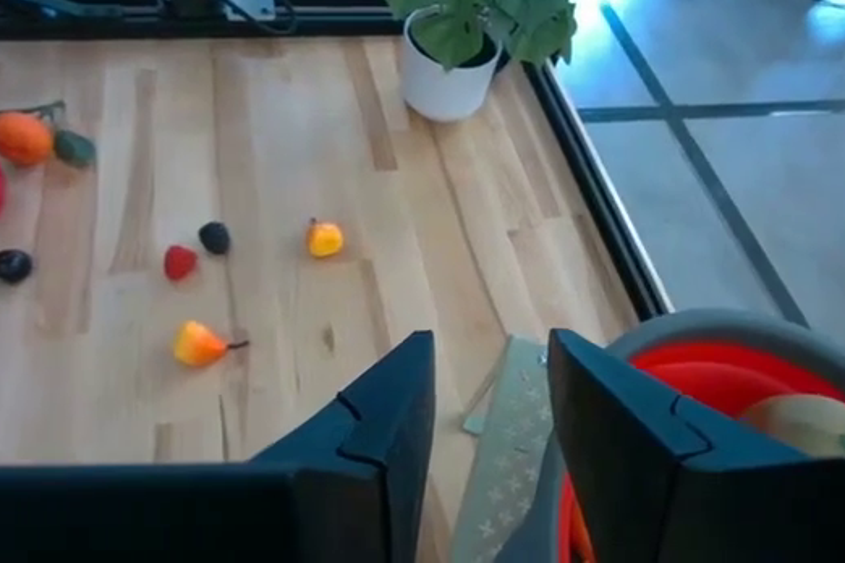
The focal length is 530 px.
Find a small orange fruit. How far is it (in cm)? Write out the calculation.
Position in the image: (18, 131)
Edges: (19, 112), (19, 165)
Apparent size = 165 - 112 = 53 px
Real size ≈ 4.3 cm
Distance = focal length × real size / apparent size = 530 × 4.3 / 53 = 43.0 cm
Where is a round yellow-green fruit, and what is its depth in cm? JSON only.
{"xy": [813, 423], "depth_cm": 20.6}
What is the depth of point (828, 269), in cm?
173.5
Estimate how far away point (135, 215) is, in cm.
44.1
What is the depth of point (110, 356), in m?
0.38
